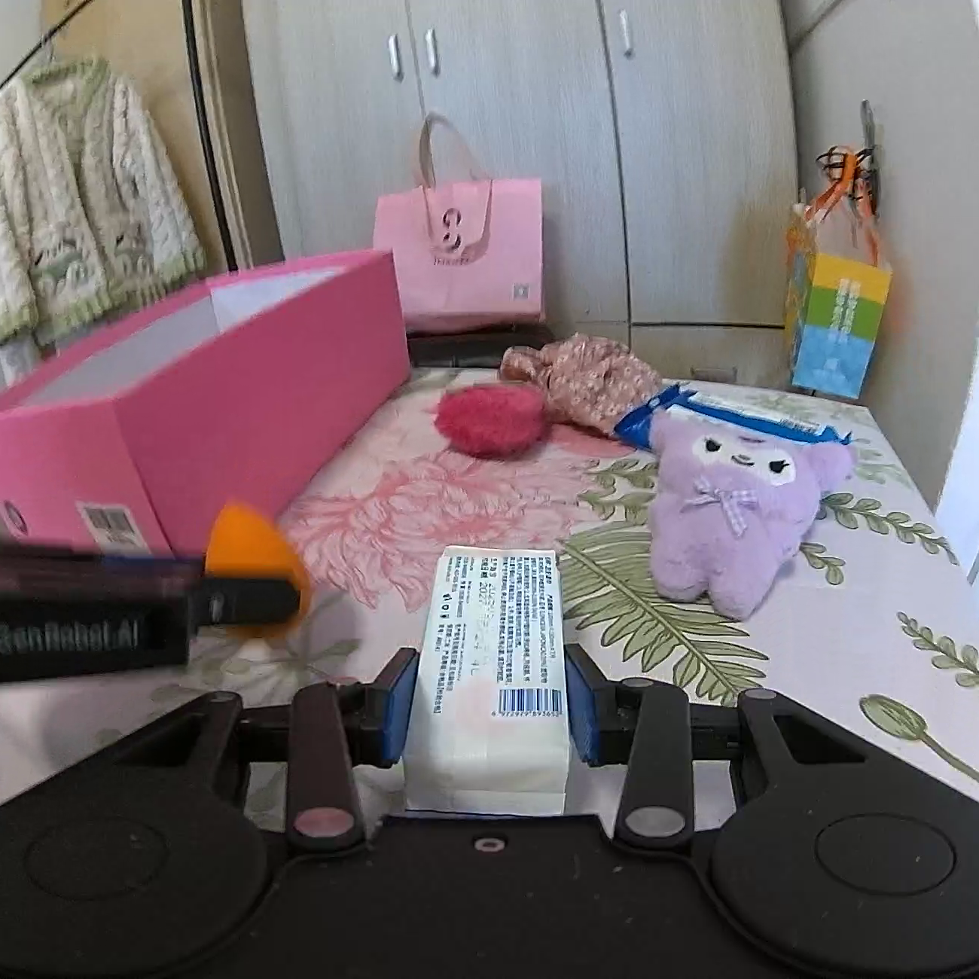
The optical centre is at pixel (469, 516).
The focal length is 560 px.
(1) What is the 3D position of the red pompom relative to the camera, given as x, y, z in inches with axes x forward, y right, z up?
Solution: (12.1, 0.1, 2.4)
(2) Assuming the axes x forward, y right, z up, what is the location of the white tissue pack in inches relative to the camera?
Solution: (5.1, 0.0, -1.3)
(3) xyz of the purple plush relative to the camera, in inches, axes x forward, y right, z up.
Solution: (8.3, 4.1, 0.4)
